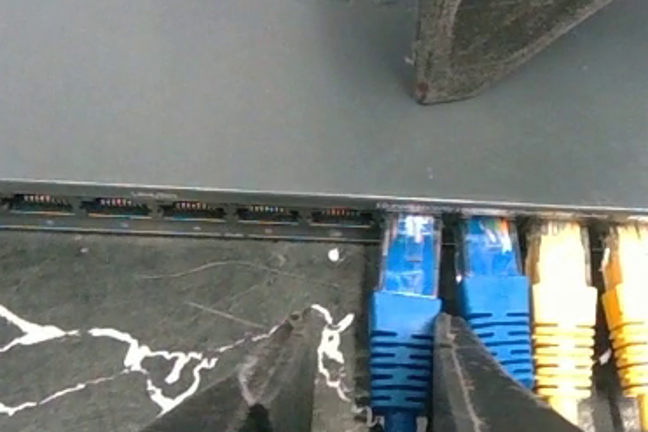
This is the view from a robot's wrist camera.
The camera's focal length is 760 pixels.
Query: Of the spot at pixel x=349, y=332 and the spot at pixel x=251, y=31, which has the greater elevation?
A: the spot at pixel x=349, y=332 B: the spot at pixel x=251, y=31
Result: B: the spot at pixel x=251, y=31
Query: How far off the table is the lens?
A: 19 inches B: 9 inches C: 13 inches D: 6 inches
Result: D: 6 inches
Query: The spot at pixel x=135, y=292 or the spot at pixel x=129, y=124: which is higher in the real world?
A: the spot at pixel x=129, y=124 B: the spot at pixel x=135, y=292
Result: A: the spot at pixel x=129, y=124
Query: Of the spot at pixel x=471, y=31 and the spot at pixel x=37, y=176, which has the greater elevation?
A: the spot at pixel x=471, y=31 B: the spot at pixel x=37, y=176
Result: A: the spot at pixel x=471, y=31
